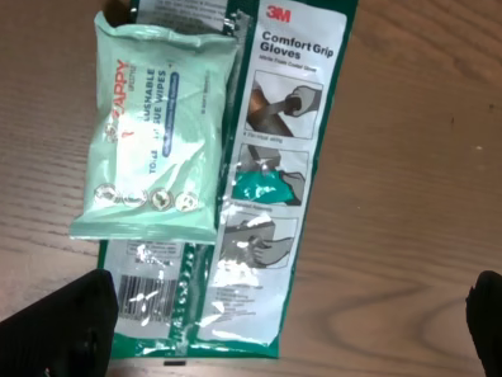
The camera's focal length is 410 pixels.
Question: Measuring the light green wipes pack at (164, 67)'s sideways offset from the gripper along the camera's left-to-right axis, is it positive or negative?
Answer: negative

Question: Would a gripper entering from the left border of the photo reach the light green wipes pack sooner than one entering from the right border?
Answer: yes

